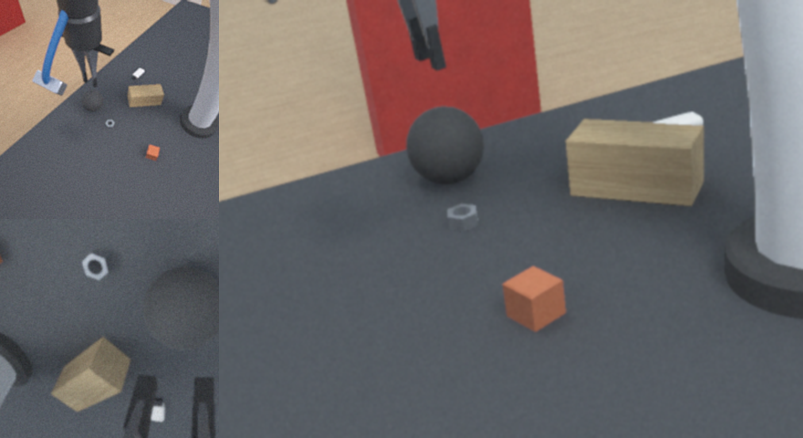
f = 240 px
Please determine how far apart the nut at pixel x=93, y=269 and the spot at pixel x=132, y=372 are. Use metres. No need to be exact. Around 0.12 m.
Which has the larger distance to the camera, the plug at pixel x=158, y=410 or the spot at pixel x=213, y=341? The plug at pixel x=158, y=410.
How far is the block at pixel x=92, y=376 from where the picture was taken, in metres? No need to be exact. Around 0.21 m.
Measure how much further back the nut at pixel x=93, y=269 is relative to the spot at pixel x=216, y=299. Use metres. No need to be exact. Around 0.06 m.
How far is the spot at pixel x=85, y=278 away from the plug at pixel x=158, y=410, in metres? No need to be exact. Around 0.18 m.
